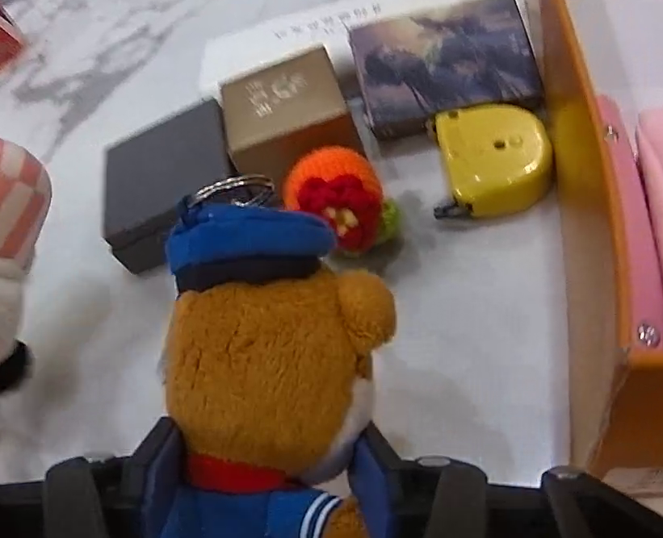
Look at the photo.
The offset in depth of the black box at column 164, row 182 relative to the orange knitted toy at column 334, row 198 is 5.2 cm.
Measured from the camera, the brown bear at column 269, row 344 is 12.1 cm away.
As the crow flies, the orange knitted toy at column 334, row 198 to the brown box at column 286, row 110 is 6.2 cm.
The estimated depth of the yellow tape measure at column 496, row 158 from the camera is 24.4 cm.
The photo places pixel column 488, row 20 at a depth of 26.3 cm.
Seen from the camera, the dark picture box at column 447, row 61 lies at a depth of 26.6 cm.
